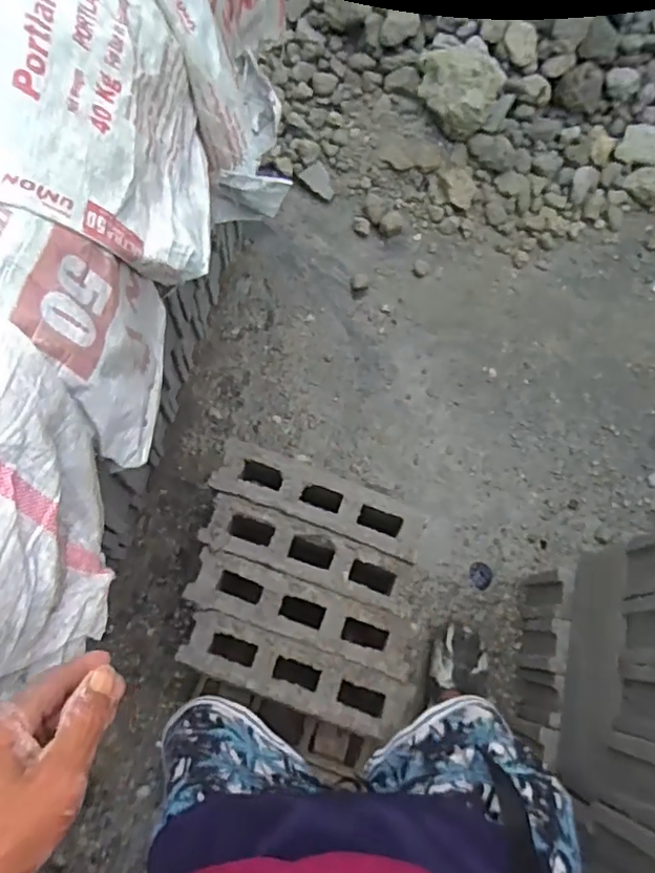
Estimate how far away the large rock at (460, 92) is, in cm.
158.7
